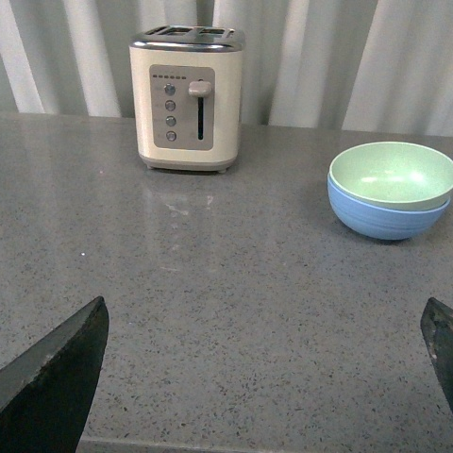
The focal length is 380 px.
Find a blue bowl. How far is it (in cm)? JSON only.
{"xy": [378, 222], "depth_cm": 38.8}
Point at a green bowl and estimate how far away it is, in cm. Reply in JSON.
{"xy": [394, 175], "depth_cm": 47.3}
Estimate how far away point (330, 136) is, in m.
0.753
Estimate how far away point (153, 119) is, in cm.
51.0
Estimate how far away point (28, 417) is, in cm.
6.6
